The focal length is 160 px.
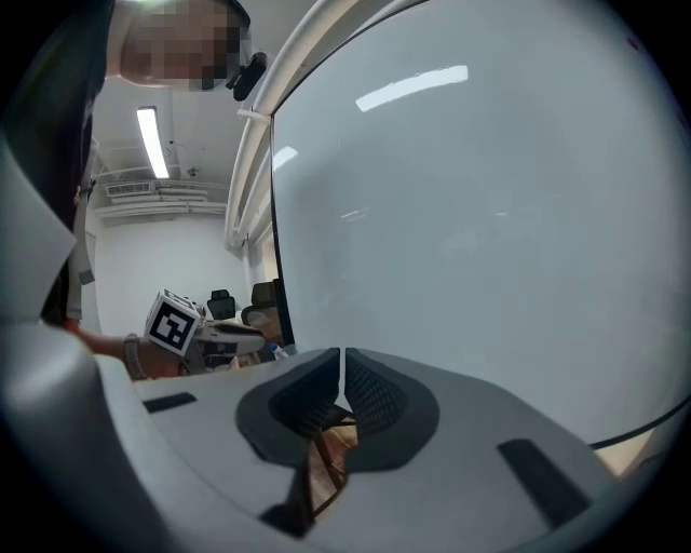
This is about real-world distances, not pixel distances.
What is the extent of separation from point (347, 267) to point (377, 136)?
204 mm

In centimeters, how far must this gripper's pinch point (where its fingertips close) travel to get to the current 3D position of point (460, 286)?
14.6

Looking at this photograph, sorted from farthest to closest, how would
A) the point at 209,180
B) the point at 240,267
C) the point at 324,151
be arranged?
1. the point at 240,267
2. the point at 209,180
3. the point at 324,151

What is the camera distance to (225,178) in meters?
2.24

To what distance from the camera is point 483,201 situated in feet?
0.43

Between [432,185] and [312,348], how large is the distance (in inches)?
14.43

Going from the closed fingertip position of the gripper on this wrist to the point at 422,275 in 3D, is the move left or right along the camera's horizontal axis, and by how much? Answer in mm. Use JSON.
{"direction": "right", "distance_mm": 98}

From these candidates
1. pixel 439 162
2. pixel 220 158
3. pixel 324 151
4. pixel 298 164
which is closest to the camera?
pixel 439 162

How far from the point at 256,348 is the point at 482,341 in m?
0.33

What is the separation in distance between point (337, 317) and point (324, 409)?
0.634 feet

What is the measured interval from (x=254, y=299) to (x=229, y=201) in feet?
3.57

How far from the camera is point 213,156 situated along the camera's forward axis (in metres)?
1.69

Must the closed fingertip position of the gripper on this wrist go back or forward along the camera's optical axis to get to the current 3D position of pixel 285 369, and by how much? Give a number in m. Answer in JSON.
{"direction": "back", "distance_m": 0.031}

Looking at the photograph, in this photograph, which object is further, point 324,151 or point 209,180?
point 209,180

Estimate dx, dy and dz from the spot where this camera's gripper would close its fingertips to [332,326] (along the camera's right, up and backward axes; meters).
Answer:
(-0.018, -0.051, -0.186)

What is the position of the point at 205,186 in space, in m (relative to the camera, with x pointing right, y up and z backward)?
(-2.482, 1.496, -2.187)

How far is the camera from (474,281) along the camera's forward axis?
5.77 inches

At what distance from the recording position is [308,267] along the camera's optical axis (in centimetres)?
32.1

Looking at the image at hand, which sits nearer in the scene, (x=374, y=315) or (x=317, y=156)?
(x=374, y=315)

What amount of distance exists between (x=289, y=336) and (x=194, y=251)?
11.185ft

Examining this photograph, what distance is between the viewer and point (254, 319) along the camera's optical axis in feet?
3.23

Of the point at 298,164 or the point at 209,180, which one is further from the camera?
the point at 209,180

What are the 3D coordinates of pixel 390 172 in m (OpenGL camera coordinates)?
(0.059, 0.130, -0.194)

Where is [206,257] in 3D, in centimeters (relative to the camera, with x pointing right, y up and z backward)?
(-263.9, 24.5, -256.4)

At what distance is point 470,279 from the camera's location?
0.15m

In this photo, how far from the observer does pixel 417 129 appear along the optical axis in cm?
16.1

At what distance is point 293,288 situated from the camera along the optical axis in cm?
36.7
